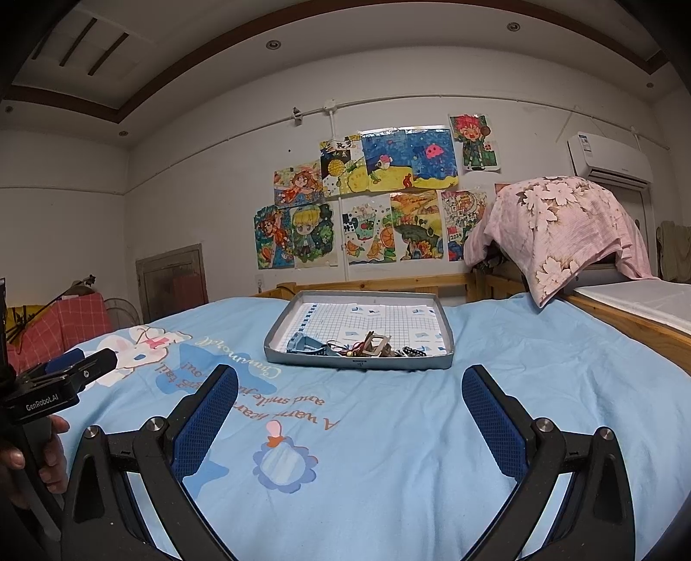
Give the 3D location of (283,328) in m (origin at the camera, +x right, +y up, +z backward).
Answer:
(-0.138, -0.104, -0.571)

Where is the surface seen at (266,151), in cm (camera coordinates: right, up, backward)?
(-50.2, 82.2, -150.1)

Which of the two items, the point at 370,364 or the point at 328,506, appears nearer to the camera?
the point at 328,506

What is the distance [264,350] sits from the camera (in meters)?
0.477

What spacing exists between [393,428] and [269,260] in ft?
4.695

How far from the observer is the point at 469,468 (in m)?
0.169

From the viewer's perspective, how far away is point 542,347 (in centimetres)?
33.0

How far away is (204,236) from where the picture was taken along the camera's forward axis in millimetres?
1671

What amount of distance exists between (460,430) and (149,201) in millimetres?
2579

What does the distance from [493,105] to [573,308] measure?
1.391 metres

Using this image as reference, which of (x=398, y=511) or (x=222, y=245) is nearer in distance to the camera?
(x=398, y=511)

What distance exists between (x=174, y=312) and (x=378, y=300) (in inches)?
74.89

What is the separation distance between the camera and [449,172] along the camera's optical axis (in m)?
1.279

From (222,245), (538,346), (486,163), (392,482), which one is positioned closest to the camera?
(392,482)

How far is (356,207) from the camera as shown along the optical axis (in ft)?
4.641

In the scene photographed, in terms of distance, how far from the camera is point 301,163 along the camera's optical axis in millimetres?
1457

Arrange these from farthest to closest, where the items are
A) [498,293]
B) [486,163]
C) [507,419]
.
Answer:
[486,163] → [498,293] → [507,419]

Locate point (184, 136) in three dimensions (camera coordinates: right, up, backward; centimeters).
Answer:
(-131.1, 119.5, -165.6)

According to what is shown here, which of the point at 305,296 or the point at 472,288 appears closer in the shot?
the point at 305,296

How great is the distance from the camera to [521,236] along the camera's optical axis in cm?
61.2

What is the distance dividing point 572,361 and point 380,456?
287 millimetres

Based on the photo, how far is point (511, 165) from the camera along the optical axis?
1186 millimetres

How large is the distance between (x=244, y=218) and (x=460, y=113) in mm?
1467
